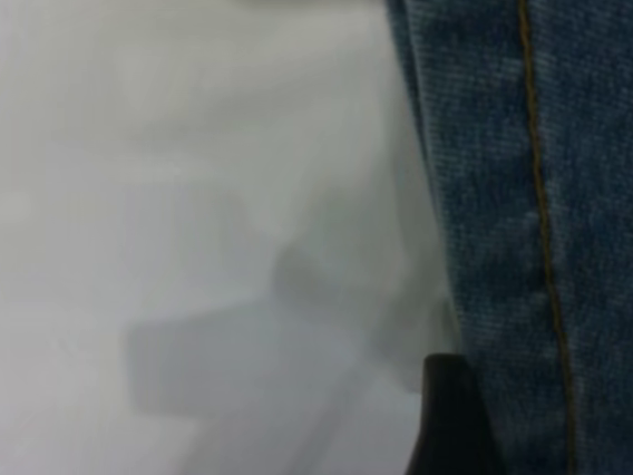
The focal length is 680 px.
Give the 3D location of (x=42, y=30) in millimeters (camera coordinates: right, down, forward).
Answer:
(-43, -33, 111)

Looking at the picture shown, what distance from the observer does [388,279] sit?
12.7cm

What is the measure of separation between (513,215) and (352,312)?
0.036 m

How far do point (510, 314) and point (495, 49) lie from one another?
43 millimetres

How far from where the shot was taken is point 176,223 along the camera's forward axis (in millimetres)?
124

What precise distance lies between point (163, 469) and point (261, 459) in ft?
0.069

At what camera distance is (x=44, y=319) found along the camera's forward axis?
0.133m

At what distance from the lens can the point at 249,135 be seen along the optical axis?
0.117m

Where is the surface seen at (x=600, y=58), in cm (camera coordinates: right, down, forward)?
(4.3, -2.7, 10.5)

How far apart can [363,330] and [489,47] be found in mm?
57

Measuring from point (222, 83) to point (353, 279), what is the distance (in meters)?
0.042

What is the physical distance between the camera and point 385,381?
0.446 ft

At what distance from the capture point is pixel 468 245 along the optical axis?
0.112m

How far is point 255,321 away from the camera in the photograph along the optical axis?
13.2 cm

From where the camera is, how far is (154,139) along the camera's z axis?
11.8 cm

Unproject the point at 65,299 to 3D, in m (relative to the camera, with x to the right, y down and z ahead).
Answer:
(-0.047, 0.012, 0.131)

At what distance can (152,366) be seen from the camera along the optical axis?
136 mm

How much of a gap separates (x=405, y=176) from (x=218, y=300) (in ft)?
0.139

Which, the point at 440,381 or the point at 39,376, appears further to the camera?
the point at 39,376

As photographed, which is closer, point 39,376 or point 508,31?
point 508,31
